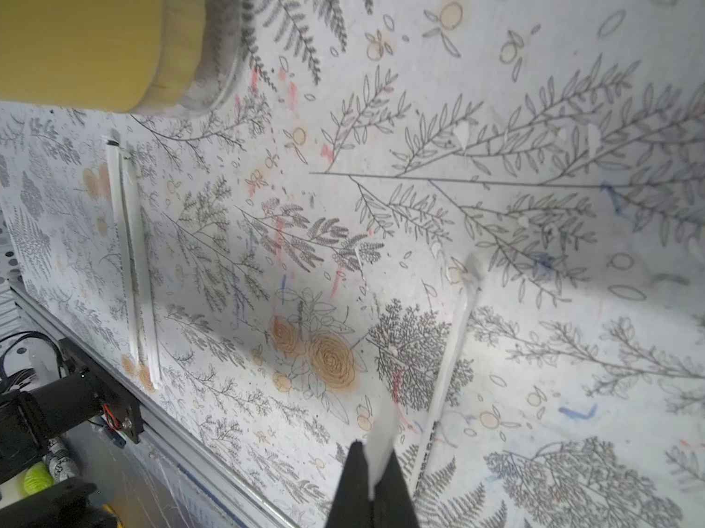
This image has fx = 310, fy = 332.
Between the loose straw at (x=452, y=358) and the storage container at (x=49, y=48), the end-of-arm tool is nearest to the loose straw.
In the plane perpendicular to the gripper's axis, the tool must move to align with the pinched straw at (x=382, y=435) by 3 millimeters right and 7 millimeters up.
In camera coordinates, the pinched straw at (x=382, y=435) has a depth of 94 millimeters.
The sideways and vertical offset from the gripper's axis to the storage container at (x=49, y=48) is 119 millimeters left and 107 millimeters up.
